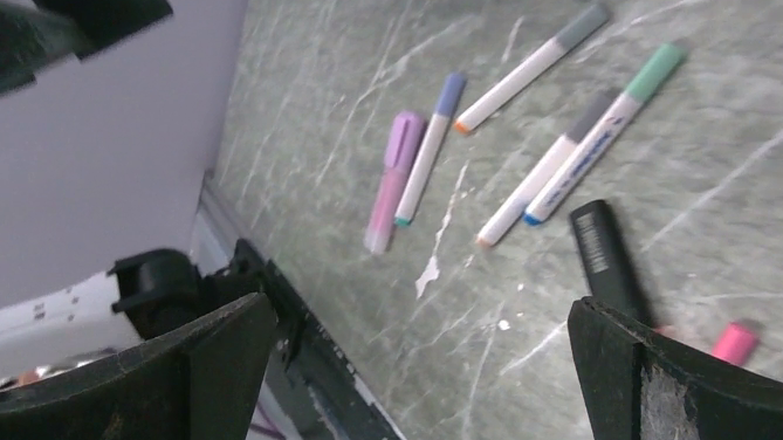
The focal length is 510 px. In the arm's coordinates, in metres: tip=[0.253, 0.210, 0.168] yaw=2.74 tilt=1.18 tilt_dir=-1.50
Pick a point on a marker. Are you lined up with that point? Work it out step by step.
Marker: pixel (593, 16)
Spot straight below the gripper: (664, 299)
Error right in the picture ≈ -0.026 m
Error up in the picture ≈ 0.156 m
Picture right, in the arm's axes = (cos(yaw), sin(yaw)) = (cos(2.74), sin(2.74)) = (-0.920, 0.391)
Picture up, in the arm's axes = (-sin(yaw), cos(yaw)) = (-0.391, -0.920)
Move = error right * picture right + error up * picture up = -0.026 * (-0.920, 0.391) + 0.156 * (-0.391, -0.920) = (-0.037, -0.154) m
Goal = tip + move = (0.253, 0.210) + (-0.037, -0.154) = (0.216, 0.056) m
Distance to move = sqrt((-0.037)^2 + (-0.154)^2) = 0.158 m
Lined up (within 0.02 m)? 0.158 >= 0.02, so no
